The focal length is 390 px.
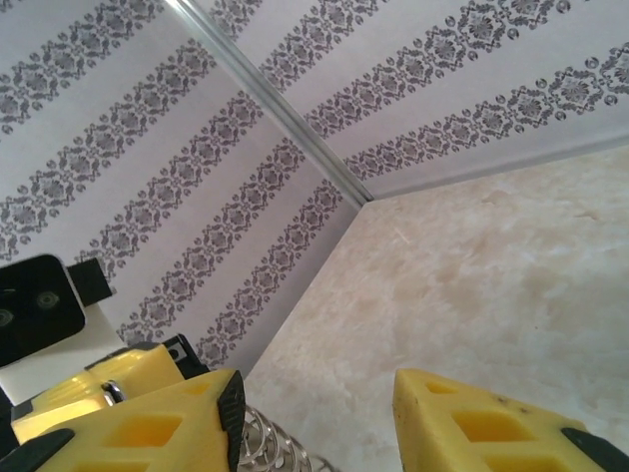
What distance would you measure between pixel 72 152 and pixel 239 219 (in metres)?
0.32

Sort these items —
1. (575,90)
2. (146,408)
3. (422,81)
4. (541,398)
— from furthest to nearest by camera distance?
(422,81), (575,90), (541,398), (146,408)

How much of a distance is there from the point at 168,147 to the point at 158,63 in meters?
0.16

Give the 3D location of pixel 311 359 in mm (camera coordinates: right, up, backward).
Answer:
(-6, -202, -639)

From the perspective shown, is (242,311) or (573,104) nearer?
(573,104)

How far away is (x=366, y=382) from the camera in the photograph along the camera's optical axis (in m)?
0.51

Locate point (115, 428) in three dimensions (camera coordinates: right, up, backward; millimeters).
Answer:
(-33, -32, -65)

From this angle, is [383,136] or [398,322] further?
[383,136]

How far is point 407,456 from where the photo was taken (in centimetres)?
8.1

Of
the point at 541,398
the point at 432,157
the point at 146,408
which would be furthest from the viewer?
the point at 432,157

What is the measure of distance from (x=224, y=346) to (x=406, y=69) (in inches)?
24.01

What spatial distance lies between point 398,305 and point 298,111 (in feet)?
1.65

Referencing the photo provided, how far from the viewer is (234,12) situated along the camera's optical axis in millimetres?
737

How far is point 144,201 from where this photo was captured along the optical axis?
73.0 centimetres

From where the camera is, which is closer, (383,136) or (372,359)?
(372,359)

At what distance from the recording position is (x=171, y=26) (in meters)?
0.77

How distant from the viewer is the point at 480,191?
62.4 cm

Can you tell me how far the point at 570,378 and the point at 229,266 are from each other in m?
0.62

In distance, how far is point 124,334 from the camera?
2.292ft

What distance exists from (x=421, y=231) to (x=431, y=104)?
0.689ft

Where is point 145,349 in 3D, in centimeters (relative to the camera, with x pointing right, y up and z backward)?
(-6.7, -4.5, -15.4)

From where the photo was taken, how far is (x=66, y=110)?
0.68m

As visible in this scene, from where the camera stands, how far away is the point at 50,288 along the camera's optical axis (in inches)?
7.20
